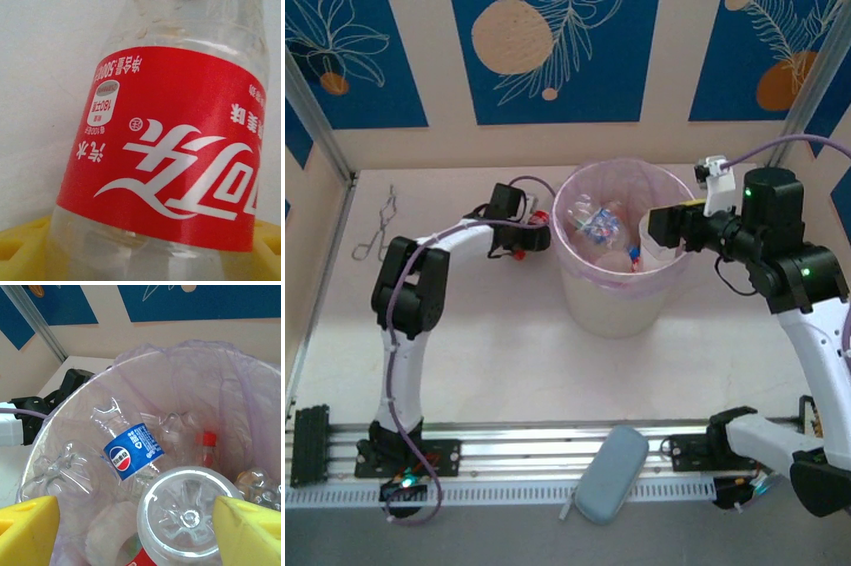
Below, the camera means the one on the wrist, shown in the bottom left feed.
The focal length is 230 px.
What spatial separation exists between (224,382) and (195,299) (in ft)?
1.172

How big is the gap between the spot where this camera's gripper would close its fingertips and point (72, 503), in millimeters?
174

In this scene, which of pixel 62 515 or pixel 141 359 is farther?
pixel 141 359

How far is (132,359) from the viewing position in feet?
0.901

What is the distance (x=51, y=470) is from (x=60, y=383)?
64.0cm

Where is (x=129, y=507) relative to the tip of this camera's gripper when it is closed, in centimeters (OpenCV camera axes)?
(-1.0, 5.1, 14.5)

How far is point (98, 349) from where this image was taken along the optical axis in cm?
83.4

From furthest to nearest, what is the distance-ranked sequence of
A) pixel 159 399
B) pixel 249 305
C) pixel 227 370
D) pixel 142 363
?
1. pixel 249 305
2. pixel 159 399
3. pixel 142 363
4. pixel 227 370

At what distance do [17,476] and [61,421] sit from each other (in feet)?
1.541

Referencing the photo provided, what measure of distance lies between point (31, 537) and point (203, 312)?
1.936 ft

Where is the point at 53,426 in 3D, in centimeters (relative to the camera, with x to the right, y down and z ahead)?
(-9.9, 0.2, 25.9)

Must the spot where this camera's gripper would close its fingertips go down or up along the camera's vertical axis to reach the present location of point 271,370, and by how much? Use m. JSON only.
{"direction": "up", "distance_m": 0.081}

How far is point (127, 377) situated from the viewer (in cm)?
28.9

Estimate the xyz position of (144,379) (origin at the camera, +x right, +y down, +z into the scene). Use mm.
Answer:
(5, -59, 294)

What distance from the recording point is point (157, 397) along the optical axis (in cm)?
31.7

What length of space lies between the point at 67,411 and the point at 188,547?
7.69 inches

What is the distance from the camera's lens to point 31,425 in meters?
0.359

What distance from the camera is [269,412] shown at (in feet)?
0.737

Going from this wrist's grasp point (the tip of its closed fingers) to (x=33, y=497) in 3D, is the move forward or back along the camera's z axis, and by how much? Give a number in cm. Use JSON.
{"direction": "forward", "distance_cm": 12.7}

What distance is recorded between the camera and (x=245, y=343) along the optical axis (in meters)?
0.561

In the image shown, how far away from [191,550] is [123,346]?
71.4cm

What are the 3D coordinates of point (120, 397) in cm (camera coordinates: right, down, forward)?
(-2.7, -3.7, 30.3)

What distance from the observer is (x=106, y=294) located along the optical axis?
2.029 ft

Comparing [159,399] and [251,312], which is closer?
[159,399]

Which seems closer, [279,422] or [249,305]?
[279,422]

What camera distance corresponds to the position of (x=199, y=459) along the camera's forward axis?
29.1 centimetres

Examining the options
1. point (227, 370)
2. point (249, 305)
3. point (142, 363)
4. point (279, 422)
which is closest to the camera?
point (279, 422)
